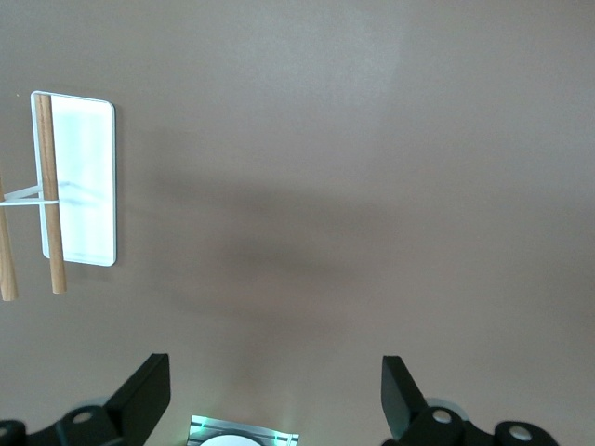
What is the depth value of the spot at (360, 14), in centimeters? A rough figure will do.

It's roughly 44 cm from the lens.

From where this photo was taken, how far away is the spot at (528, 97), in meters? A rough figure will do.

Maybe 0.47 m.

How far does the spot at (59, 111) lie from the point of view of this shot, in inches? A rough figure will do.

The spot at (59, 111) sits about 19 in away.

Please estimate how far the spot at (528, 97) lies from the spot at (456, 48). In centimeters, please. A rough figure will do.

roughly 12 cm

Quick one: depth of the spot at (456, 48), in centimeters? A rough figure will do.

It's about 45 cm away.

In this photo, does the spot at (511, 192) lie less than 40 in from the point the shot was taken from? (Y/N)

Y.

